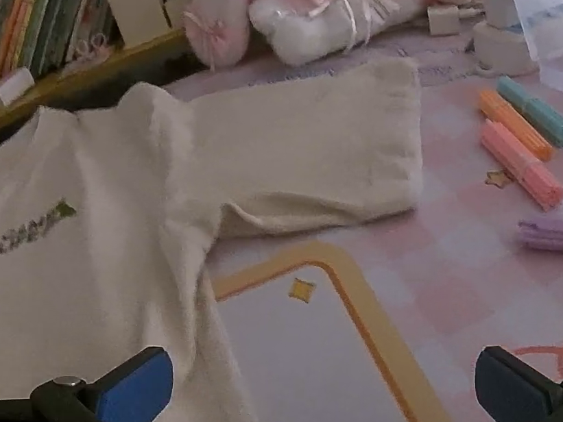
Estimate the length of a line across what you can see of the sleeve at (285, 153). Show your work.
True size ≈ 16.0 cm
Edges: (186, 168), (420, 135)
Apparent size = √((420 − 186)² + (168 − 135)²) = 236 px
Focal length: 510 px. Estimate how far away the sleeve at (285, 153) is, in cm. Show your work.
Distance = focal length × true size / apparent size = 510 × 16.0 / 236 = 34.6 cm
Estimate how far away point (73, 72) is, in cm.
49.2
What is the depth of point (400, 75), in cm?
36.6
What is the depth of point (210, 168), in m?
0.338
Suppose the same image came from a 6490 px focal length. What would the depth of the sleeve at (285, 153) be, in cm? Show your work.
Distance = focal length × true size / apparent size = 6490 × 16.0 / 236 = 440.0 cm
